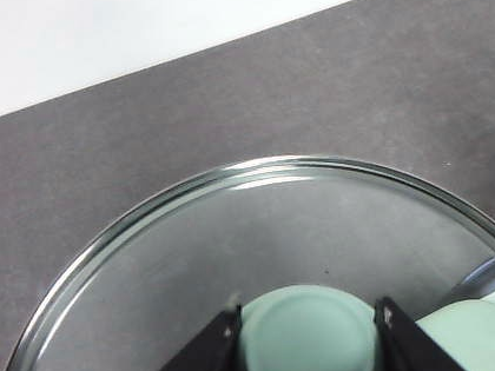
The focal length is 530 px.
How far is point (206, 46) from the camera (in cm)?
57.1
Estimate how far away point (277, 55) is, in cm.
56.8
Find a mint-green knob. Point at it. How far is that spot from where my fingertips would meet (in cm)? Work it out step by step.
Where the fingertips would meet: pixel (313, 318), depth: about 12.3 cm
Mint-green knob: pixel (309, 365), depth: about 10.1 cm
Ahead = object depth - fingertip depth = 10.1 - 12.3 = -2.2 cm
Right of the fingertips: about -0.1 cm
Down from the fingertips: about 0.4 cm
Straight-line distance = sqrt(ahead^2 + right^2 + down^2) = sqrt((-2.2)^2 + (-0.1)^2 + 0.4^2) = 2.2 cm
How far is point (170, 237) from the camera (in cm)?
16.5
